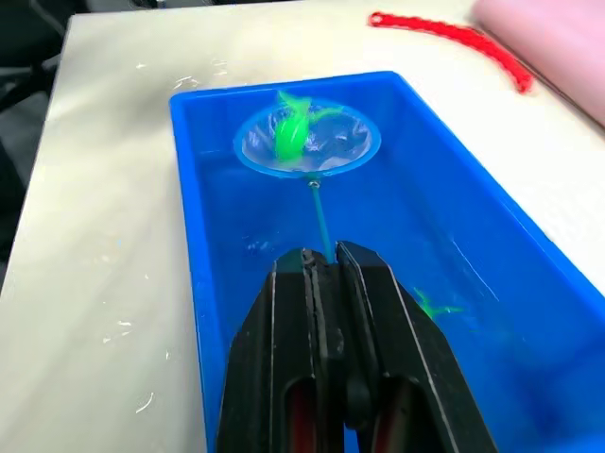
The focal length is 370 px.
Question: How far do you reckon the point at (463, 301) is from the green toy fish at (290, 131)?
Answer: 14.6 centimeters

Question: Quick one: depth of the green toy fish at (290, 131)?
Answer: 19.9 centimeters

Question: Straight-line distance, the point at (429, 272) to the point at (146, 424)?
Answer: 18.5 centimeters

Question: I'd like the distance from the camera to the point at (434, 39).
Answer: 50.8 centimeters

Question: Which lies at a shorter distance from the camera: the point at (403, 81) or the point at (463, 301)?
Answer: the point at (463, 301)

